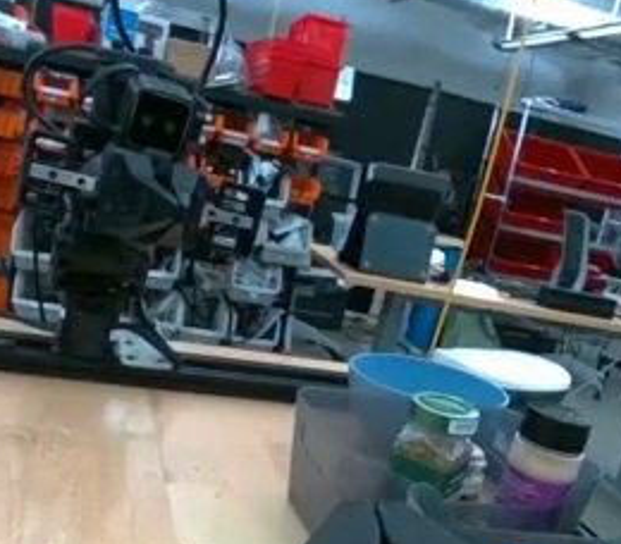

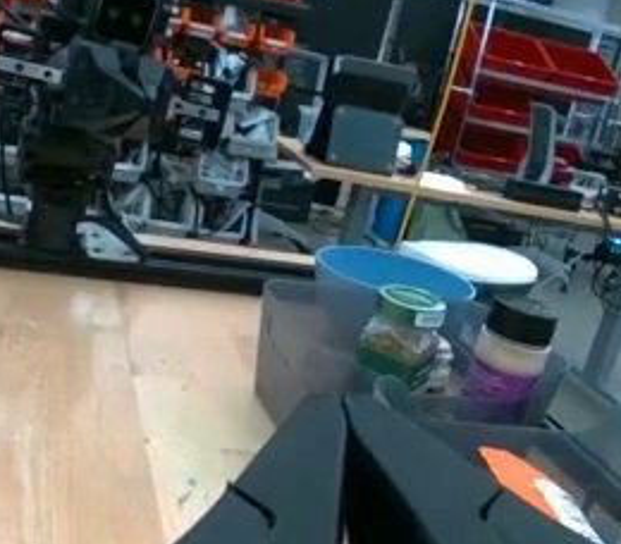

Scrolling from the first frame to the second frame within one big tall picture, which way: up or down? Down.
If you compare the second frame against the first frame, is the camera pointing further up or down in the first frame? Up.
